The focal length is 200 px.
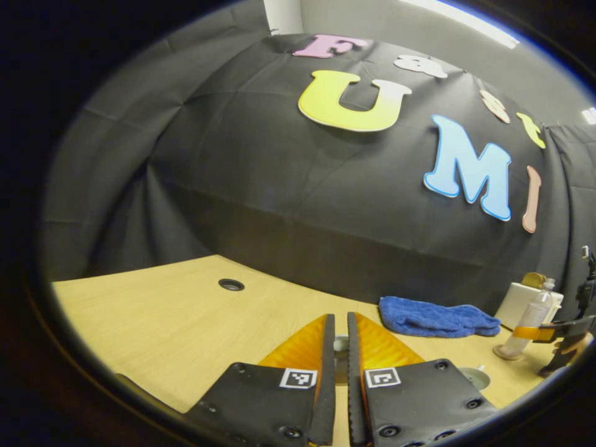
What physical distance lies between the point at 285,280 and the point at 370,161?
0.437m

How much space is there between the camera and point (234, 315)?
294mm

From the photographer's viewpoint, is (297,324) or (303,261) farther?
(303,261)

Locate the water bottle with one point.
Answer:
(529, 318)

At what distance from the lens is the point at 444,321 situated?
31.4 centimetres

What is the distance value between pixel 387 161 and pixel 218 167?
0.483 m

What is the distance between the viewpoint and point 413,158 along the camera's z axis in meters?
0.460

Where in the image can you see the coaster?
(506,352)

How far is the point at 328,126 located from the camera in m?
0.497

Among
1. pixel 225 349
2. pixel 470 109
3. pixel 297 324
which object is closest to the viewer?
pixel 225 349

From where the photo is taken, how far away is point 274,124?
20.44 inches

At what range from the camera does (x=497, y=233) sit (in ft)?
1.293

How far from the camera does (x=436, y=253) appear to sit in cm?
44.4

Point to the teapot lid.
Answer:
(476, 377)

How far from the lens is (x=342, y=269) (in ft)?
1.628

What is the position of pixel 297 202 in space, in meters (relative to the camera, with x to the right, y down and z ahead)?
(-0.002, -0.062, 0.509)

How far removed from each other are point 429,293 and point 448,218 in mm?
259

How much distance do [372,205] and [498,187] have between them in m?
0.476

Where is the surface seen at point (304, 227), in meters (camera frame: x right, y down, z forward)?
(0.016, 0.012, 0.507)

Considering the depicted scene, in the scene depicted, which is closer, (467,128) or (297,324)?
(297,324)
